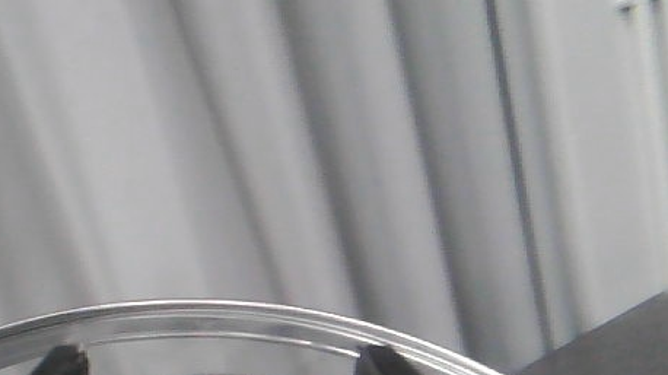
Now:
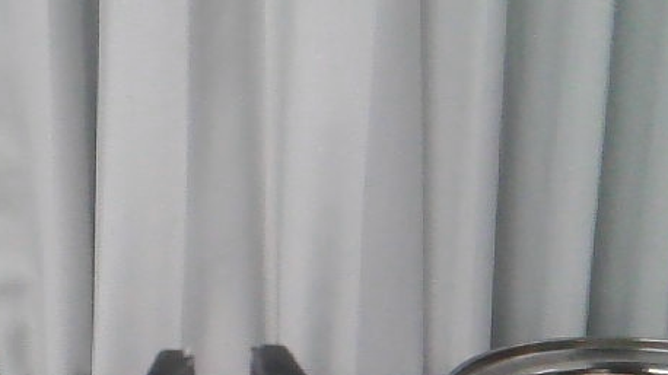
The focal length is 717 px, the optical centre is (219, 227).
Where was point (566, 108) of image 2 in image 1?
[389, 164]
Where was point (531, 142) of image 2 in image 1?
[365, 203]
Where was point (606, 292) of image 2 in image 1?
[470, 316]
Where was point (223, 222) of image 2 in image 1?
out of view
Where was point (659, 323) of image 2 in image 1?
[525, 331]
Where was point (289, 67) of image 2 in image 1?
[96, 215]
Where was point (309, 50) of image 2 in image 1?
[112, 194]
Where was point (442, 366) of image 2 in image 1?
out of view
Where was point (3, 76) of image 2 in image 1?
out of view
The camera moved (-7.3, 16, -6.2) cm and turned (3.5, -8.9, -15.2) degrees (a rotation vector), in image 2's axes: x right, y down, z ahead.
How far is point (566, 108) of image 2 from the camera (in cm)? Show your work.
Match in image 1: (389, 164)
Lens distortion: small
Corrected for the turn = (389, 164) rotated by (-3.5, 8.9, 15.2) degrees = (516, 270)
Parallax in y = 270 - 108 = 162 px
Pixels from centre = 270 - 227 = 43 px
Depth = (focal length · move down - pixels from centre · move ahead) / parallax = (717 · 16 - 43 · (-6.2)) / 162 = (11472 - (-266.6)) / 162 = 11738.6 / 162 = 72.5 cm
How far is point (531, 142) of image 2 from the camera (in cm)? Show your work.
Match in image 1: (365, 203)
Lens distortion: small
Corrected for the turn = (365, 203) rotated by (-3.5, 8.9, 15.2) degrees = (480, 302)
Parallax in y = 302 - 142 = 160 px
Pixels from centre = 302 - 227 = 75 px
Depth = (focal length · move down - pixels from centre · move ahead) / parallax = (717 · 16 - 75 · (-6.2)) / 160 = (11472 - (-465)) / 160 = 11937 / 160 = 74.6 cm
